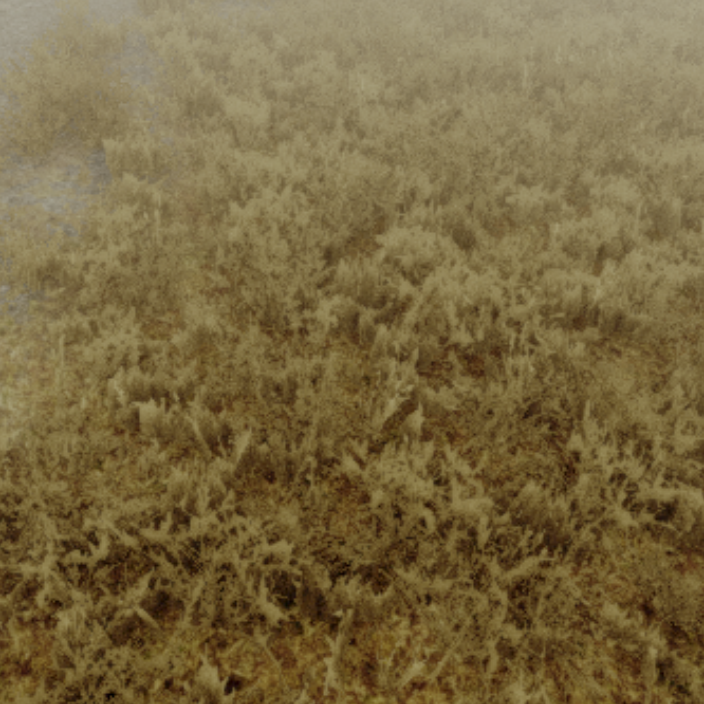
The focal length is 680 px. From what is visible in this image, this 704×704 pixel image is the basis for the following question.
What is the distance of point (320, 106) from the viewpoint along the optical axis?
6.08m

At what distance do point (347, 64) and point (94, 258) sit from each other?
3.91m

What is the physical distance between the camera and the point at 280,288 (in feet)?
13.7

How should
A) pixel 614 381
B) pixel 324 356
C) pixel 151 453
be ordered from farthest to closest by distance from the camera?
pixel 324 356, pixel 151 453, pixel 614 381

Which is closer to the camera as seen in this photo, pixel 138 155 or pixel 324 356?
pixel 324 356

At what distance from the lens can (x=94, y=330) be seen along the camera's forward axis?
431cm

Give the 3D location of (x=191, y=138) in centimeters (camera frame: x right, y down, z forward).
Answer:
(-151, -200, 598)

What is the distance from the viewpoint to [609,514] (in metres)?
3.33

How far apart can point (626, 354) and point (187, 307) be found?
290cm

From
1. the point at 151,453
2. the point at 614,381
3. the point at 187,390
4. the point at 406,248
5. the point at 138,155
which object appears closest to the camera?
the point at 614,381

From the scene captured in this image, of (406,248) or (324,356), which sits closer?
(324,356)

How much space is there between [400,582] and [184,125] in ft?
15.2

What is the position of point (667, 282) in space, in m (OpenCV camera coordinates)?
(2.00, -0.49, 4.50)

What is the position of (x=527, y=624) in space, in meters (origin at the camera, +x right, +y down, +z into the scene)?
(0.75, 1.15, 3.30)

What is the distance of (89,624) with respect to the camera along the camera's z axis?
3083 millimetres

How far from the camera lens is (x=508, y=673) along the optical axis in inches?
129

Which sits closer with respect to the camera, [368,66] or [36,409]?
[36,409]

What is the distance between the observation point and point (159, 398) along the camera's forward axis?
4040mm

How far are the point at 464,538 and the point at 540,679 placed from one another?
0.60 m

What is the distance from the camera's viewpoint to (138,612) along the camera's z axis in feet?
9.78

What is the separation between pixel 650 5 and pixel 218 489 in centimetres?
881

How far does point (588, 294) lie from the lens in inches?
179

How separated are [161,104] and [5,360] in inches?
131
